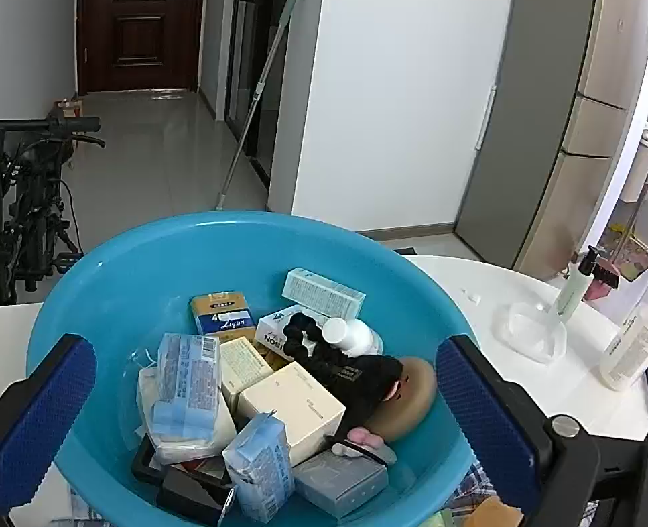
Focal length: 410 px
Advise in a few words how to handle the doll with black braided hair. Grip its soft body gently.
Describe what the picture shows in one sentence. A blue basin full of small boxes, wrapped packets and a doll sits on a white table between two gripper jaws, with a hallway and a door behind.
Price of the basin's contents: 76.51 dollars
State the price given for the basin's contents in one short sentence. The basin's contents are priced at 76.51 dollars.
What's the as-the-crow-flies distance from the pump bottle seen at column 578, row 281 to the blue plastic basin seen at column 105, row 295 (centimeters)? 56.6 centimetres
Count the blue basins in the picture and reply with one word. One
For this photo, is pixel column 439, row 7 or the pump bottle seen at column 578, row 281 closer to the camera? the pump bottle seen at column 578, row 281
